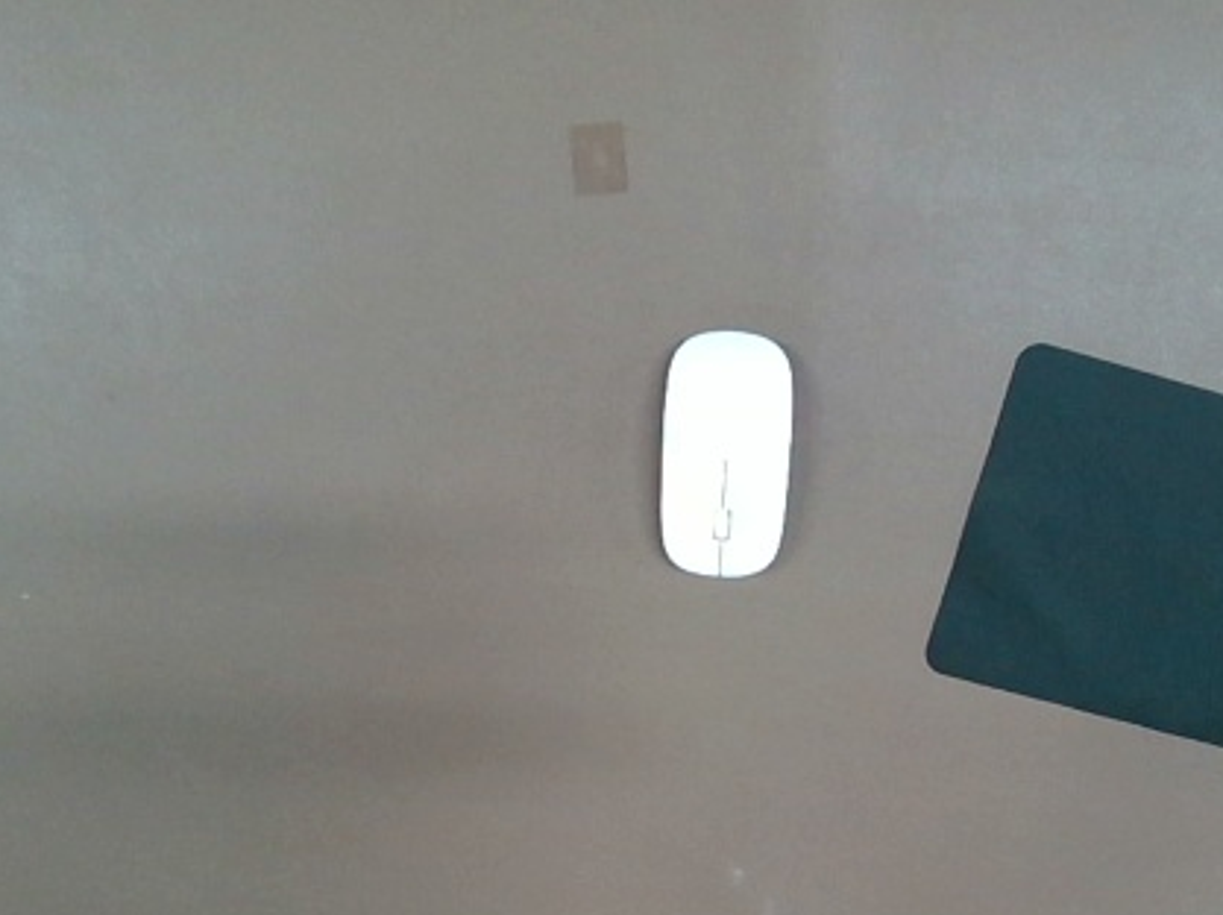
### Work out how far the white mouse is from the camera's viewpoint.
Options: 31.5 cm | 84.7 cm | 51.7 cm | 138.9 cm
51.7 cm

### What is the length of the white mouse at its widest or tallest, whichever is longer?
Options: 34.3 cm | 11.2 cm | 19.6 cm
11.2 cm

### Set the gripper width for the white mouse: how wide is it?
Options: 5.8 cm | 11.1 cm | 3.0 cm
5.8 cm

